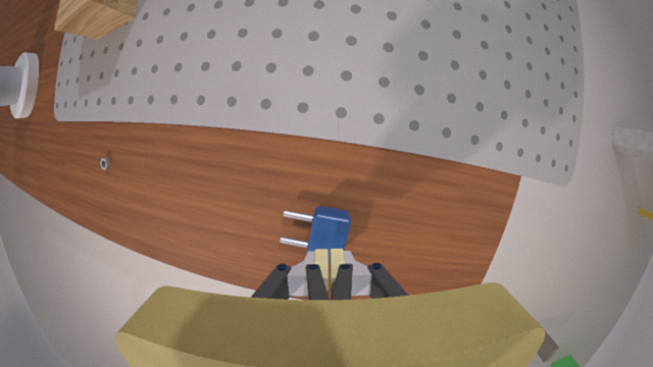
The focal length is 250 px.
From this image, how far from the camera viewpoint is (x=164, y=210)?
0.540ft

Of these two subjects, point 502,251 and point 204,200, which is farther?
point 502,251

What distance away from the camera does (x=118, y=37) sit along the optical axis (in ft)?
0.423

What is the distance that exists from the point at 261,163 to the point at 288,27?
0.090 metres

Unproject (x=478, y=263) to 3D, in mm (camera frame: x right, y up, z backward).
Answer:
(126, -67, -171)

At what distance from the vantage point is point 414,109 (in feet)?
0.469

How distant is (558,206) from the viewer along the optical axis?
85.6cm

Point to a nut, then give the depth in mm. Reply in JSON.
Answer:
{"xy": [105, 163], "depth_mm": 151}

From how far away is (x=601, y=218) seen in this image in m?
0.872

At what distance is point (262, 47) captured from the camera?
0.444 ft

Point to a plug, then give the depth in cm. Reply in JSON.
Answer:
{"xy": [322, 228], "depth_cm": 14.5}

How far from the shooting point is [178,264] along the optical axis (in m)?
0.176

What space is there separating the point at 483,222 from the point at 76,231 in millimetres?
1908

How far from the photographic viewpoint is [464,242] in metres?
0.166

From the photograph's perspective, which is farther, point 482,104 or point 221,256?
point 221,256

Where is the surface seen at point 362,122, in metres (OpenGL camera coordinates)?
(0.022, 0.037, -0.146)

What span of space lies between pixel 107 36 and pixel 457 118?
0.965 ft

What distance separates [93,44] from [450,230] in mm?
351

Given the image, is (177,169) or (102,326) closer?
(177,169)
